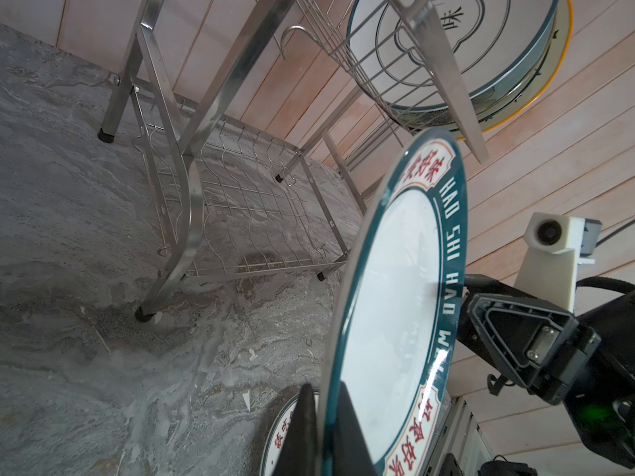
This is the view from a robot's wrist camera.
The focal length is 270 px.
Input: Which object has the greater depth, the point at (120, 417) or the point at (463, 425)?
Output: point at (463, 425)
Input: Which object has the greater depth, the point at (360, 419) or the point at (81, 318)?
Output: point at (81, 318)
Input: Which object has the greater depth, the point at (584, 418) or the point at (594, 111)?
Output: point at (594, 111)
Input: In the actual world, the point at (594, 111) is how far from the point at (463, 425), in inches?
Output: 28.5
